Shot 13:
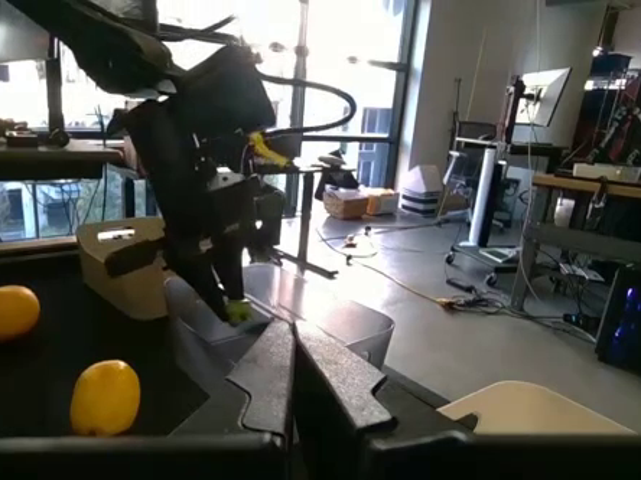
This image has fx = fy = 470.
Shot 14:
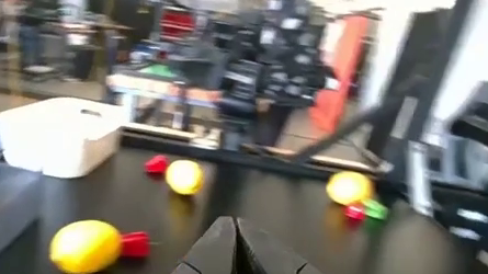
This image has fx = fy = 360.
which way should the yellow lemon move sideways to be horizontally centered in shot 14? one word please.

Right

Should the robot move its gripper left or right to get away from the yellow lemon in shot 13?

Right

